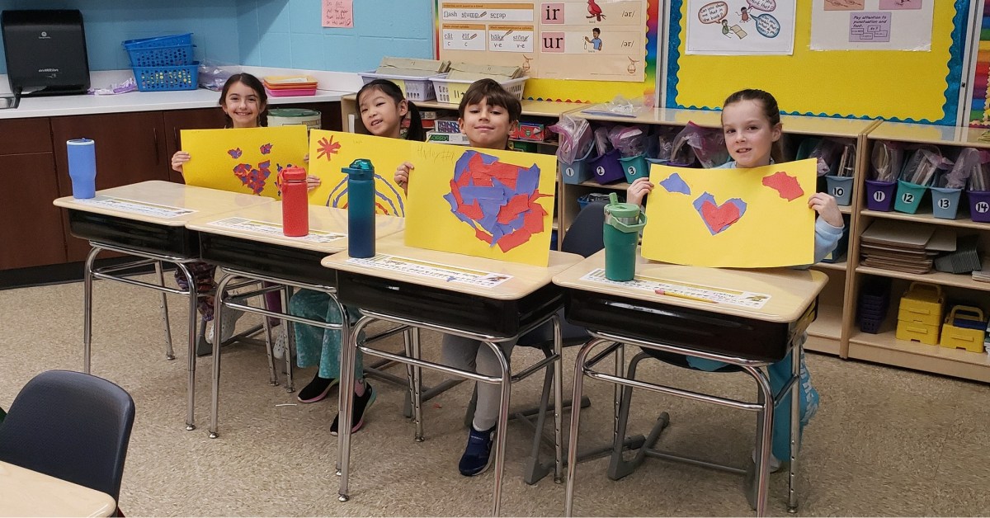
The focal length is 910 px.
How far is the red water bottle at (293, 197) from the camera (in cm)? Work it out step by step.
Opposite edges: (293, 166), (296, 237)
True span ≈ 20.2 cm
Apparent span = sqrt((296 - 293)^2 + (237 - 166)^2) = 71 px
Depth = focal length * true span / apparent span = 910 * 20.2 / 71 = 258.9 cm
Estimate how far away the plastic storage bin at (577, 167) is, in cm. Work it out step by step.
Opposite edges: (559, 168), (590, 168)
True span ≈ 13.1 cm
Apparent span = 590 - 559 = 31 px
Depth = focal length * true span / apparent span = 910 * 13.1 / 31 = 384.5 cm
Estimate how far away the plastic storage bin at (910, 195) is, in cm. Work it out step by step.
Opposite edges: (913, 183), (906, 213)
True span ≈ 11.1 cm
Apparent span = sqrt((913 - 906)^2 + (213 - 183)^2) = 31 px
Depth = focal length * true span / apparent span = 910 * 11.1 / 31 = 325.8 cm
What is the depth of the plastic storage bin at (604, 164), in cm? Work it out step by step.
Opposite edges: (605, 153), (612, 184)
True span ≈ 13.6 cm
Apparent span = sqrt((612 - 605)^2 + (184 - 153)^2) = 32 px
Depth = focal length * true span / apparent span = 910 * 13.6 / 32 = 386.8 cm
